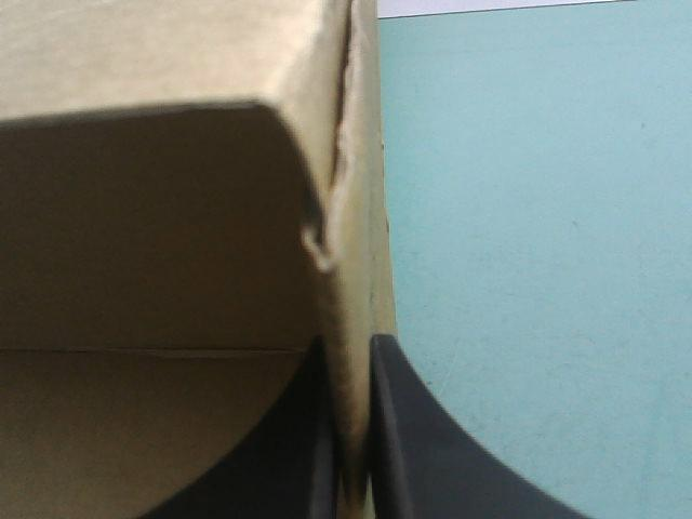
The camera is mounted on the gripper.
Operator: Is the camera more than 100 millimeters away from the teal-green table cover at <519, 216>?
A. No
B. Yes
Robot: B
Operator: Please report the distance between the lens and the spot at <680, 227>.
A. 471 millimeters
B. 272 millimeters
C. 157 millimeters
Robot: B
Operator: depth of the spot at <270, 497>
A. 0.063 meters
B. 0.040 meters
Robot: A
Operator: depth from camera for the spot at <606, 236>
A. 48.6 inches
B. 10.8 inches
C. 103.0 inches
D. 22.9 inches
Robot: B
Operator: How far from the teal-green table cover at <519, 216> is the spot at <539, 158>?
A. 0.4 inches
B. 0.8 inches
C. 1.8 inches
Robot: C
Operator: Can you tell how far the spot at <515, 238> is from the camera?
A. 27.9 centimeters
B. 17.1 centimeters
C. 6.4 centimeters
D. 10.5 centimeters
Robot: A
